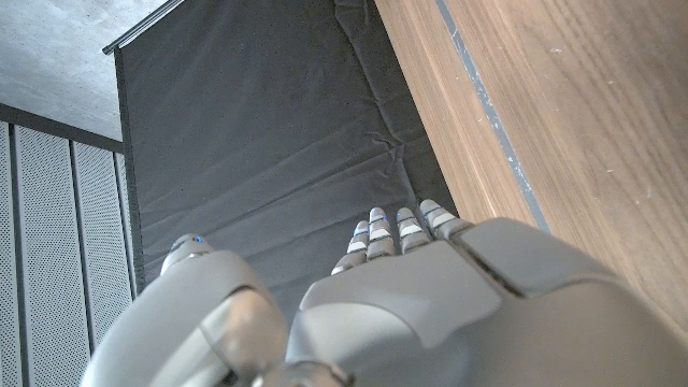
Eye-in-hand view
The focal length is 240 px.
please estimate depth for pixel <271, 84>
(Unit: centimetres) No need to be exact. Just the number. 66
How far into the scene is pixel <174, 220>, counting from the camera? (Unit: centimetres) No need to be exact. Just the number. 67
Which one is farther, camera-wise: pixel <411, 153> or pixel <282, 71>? pixel <282, 71>
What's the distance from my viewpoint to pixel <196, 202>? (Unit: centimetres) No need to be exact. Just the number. 66
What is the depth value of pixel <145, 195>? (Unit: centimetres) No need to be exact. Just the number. 72
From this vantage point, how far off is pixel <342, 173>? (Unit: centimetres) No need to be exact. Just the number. 57
